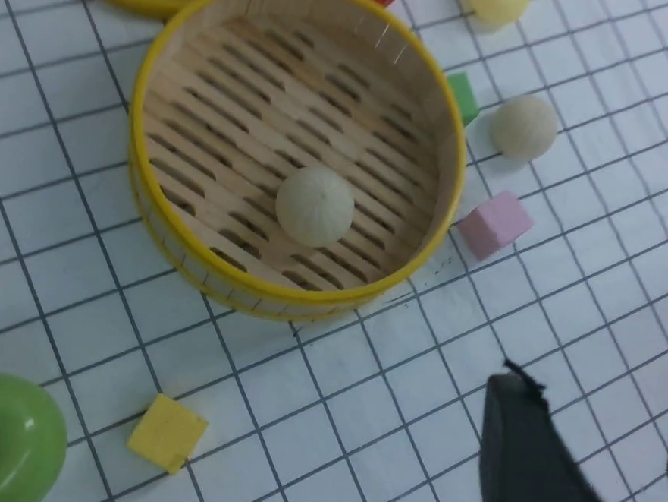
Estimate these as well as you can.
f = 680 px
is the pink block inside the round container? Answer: No, the pink block is outside it on the gridded surface.
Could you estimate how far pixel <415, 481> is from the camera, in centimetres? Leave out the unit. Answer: 46.8
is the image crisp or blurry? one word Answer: Blurry
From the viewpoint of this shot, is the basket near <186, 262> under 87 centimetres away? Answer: yep
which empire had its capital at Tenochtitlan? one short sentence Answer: Tenochtitlan was the capital of the Aztec Empire.
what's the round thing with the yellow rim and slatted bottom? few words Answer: a bamboo steamer basket
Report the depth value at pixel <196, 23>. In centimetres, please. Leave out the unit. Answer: 46.4
